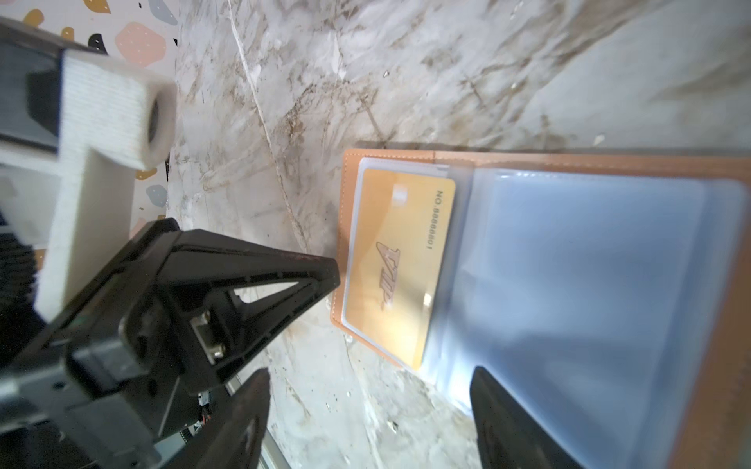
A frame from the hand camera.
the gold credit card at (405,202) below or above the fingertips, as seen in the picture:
Above.
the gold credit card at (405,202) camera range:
0.13 meters.
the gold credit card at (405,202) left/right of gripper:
Right.
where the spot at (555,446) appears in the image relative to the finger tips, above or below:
Below.
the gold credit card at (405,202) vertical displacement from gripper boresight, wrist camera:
Up 0.04 meters.
